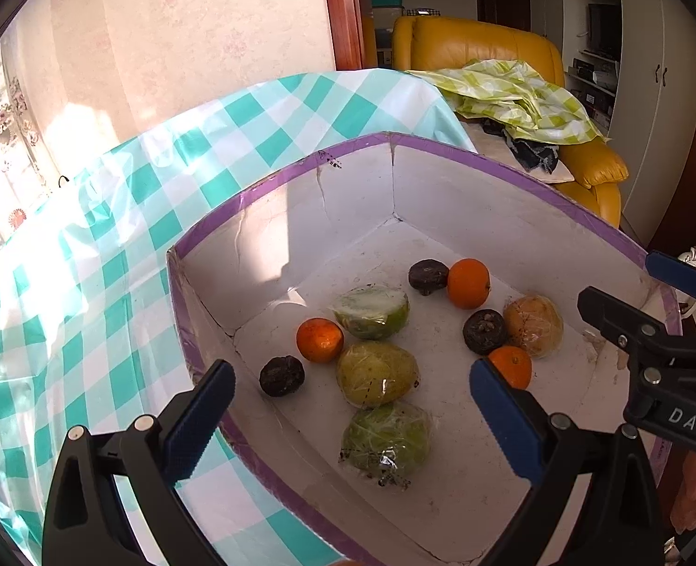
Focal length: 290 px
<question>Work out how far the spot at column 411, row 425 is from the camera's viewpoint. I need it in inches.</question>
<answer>6.6 in</answer>
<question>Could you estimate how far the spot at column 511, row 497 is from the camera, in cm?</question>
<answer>14.2 cm</answer>
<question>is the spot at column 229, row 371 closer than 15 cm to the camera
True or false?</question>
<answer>true</answer>
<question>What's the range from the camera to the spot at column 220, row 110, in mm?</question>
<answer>409 mm</answer>
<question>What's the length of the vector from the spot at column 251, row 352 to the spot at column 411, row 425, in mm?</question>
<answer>155 mm</answer>
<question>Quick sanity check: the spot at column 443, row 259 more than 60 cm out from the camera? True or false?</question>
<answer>false</answer>
